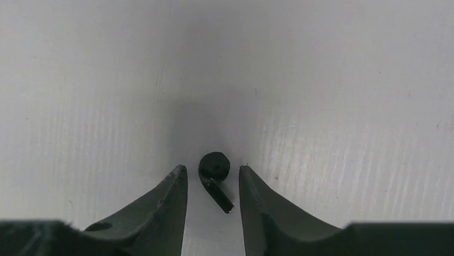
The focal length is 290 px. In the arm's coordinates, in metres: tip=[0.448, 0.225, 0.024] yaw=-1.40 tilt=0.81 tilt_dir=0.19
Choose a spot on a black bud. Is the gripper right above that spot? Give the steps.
Black bud: at (215, 168)
Going straight down, the gripper lands at: (213, 172)
Offset right in the picture ≈ 0.001 m
Offset up in the picture ≈ 0.002 m
Picture right, in the arm's axes = (cos(yaw), sin(yaw)) = (cos(-1.40), sin(-1.40)) = (0.170, -0.985)
Picture up, in the arm's axes = (-sin(yaw), cos(yaw)) = (0.985, 0.170)
Move = offset right * picture right + offset up * picture up = 0.001 * (0.170, -0.985) + 0.002 * (0.985, 0.170) = (0.002, -0.001) m
New position = tip + move = (0.448, 0.225) + (0.002, -0.001) = (0.450, 0.224) m
Distance to move = sqrt(0.002^2 + (-0.001)^2) = 0.002 m
Lined up (within 0.02 m)? 0.002 < 0.02, so yes
